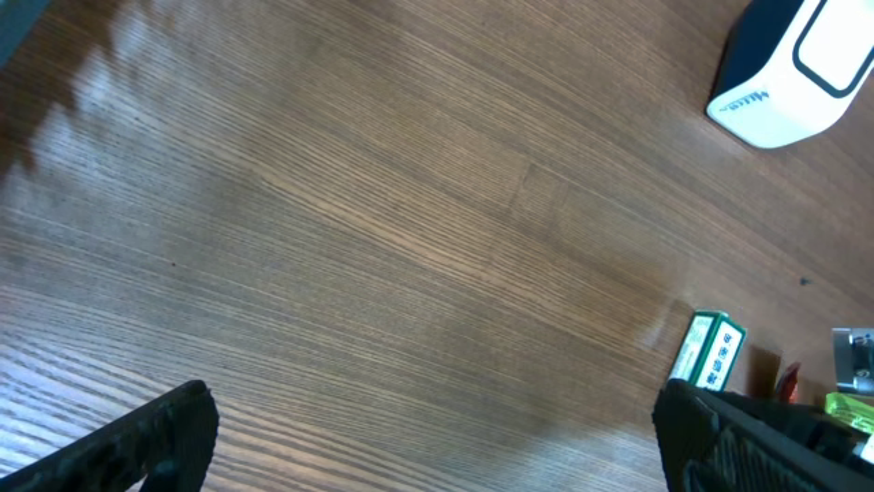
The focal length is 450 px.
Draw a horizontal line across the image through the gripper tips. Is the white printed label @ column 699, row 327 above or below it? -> above
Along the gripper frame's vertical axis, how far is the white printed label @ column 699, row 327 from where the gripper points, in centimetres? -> down by 14.8 cm
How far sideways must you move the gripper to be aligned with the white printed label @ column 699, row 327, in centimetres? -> right by 21.6 cm
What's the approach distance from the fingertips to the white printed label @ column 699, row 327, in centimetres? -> 22.8 cm
